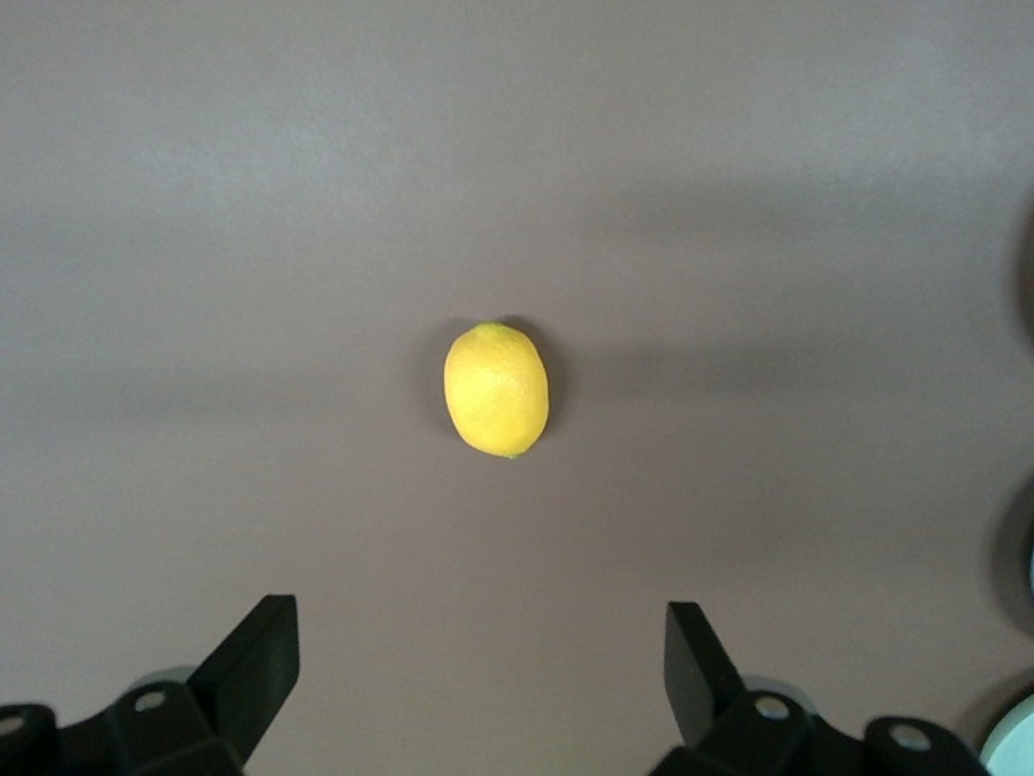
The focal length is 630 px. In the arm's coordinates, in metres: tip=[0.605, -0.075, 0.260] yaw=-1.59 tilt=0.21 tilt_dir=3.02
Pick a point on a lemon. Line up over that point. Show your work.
Lemon: at (496, 387)
Spot straight below the gripper: (510, 399)
Gap right in the picture ≈ -0.008 m
Gap up in the picture ≈ 0.008 m
Picture right, in the arm's axes = (cos(yaw), sin(yaw)) = (cos(-1.59), sin(-1.59)) = (-0.019, -1.000)
Picture up, in the arm's axes = (-sin(yaw), cos(yaw)) = (1.000, -0.019)
Move = gap right × picture right + gap up × picture up = -0.008 × (-0.019, -1.000) + 0.008 × (1.000, -0.019) = (0.008, 0.008) m
New position = tip + move = (0.605, -0.075) + (0.008, 0.008) = (0.613, -0.067) m
Length of the move = √(0.008² + 0.008²) = 0.011 m
Lined up already (within 0.02 m)? 0.011 < 0.02, so yes
